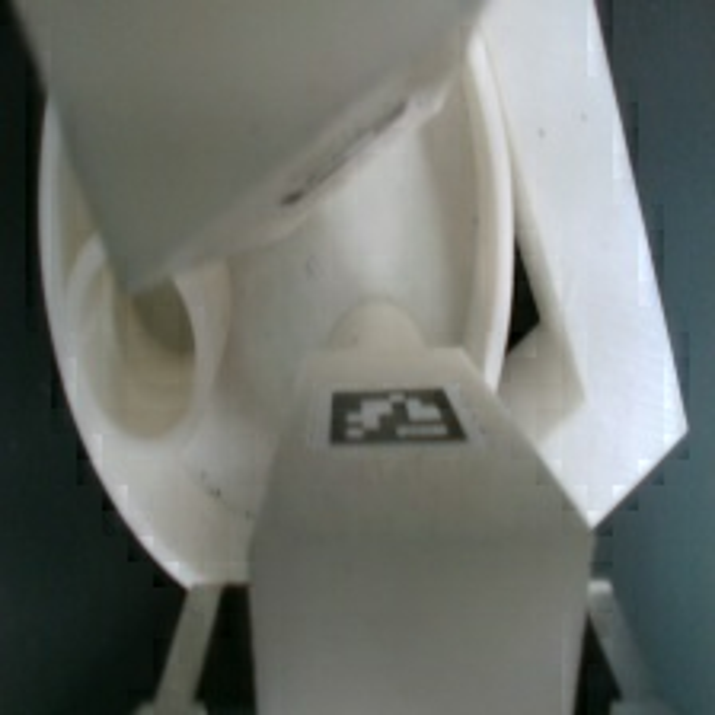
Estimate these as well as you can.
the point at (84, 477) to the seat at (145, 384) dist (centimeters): 4.3
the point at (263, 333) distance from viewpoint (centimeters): 13.5
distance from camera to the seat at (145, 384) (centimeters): 12.9
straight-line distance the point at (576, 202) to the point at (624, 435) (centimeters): 3.7
